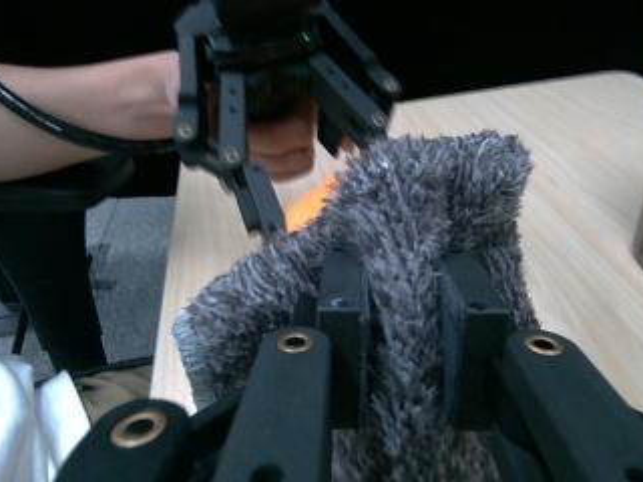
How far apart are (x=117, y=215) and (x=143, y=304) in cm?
52.0

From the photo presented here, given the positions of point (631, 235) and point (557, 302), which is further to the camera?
point (631, 235)

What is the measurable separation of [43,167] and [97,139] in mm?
64

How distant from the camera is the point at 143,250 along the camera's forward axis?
1467mm

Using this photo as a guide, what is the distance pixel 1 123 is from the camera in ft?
1.142

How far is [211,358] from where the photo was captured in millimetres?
85

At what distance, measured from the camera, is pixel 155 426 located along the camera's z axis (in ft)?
0.197

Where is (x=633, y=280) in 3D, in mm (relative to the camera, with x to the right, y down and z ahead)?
(217, 27, 287)

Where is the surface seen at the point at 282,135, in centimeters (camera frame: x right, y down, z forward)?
(-2.1, -5.8, 24.1)

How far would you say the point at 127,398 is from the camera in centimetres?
34.9

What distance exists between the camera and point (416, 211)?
0.081 m

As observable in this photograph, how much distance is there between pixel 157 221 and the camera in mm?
1589

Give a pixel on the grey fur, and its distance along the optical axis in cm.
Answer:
(426, 211), 8.2 cm

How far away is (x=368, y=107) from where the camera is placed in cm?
19.5

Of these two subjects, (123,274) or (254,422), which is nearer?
(254,422)

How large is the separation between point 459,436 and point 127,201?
5.938 ft

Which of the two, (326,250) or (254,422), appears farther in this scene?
(326,250)

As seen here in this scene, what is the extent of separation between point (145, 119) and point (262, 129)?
136 millimetres
